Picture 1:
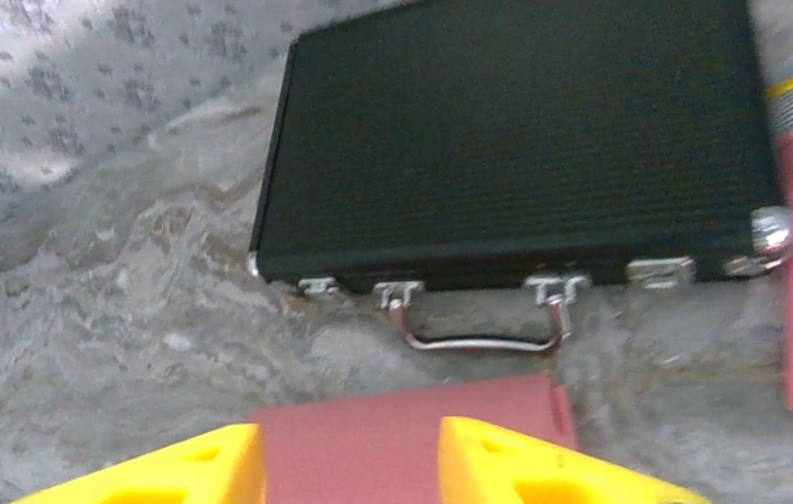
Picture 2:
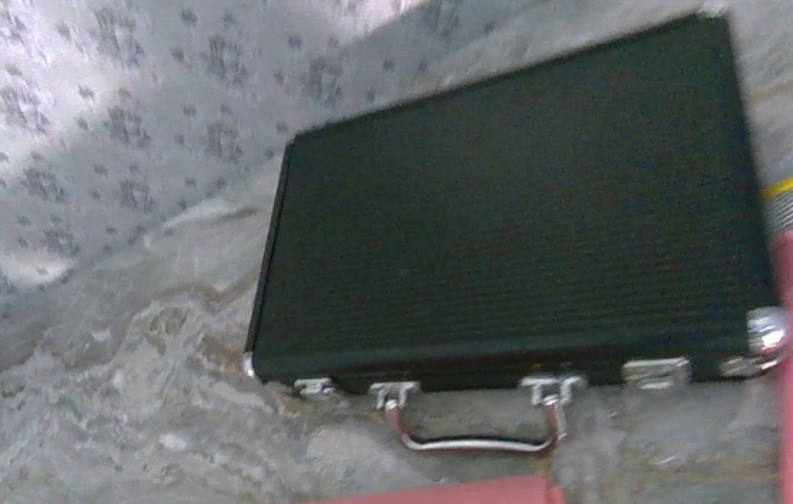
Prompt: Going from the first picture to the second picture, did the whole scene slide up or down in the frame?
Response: down

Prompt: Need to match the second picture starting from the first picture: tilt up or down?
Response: up

